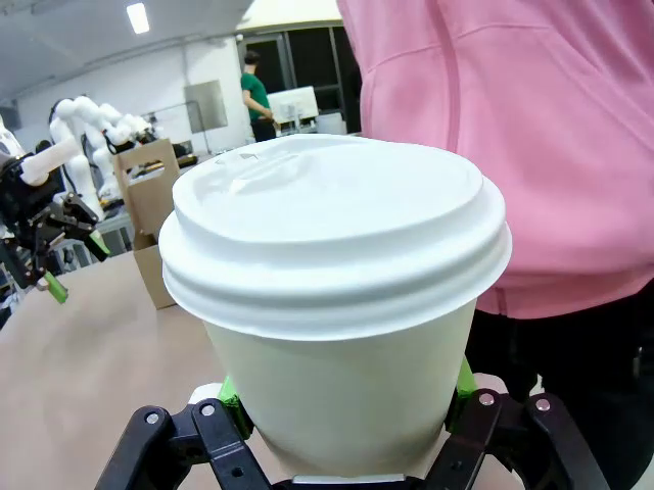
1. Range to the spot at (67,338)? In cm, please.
45 cm
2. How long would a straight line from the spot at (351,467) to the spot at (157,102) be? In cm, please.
647 cm
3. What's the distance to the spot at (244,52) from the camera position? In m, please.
5.56 m
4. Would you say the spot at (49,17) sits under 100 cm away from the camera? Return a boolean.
False
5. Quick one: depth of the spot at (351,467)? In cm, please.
10 cm
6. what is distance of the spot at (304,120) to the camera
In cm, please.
508 cm
